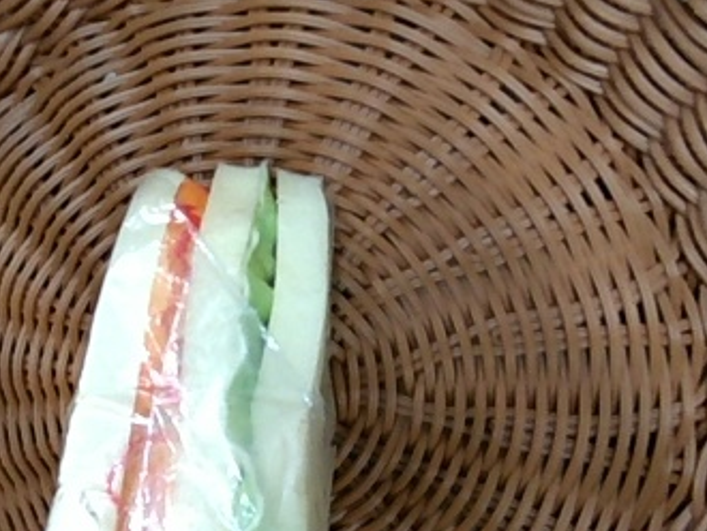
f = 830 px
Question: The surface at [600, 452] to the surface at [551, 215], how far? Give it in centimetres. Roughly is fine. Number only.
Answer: 6

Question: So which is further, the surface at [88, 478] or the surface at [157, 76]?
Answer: surface at [157, 76]

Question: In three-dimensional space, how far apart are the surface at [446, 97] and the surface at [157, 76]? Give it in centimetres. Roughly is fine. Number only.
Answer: 8

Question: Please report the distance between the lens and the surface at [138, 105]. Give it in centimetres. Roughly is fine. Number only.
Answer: 22

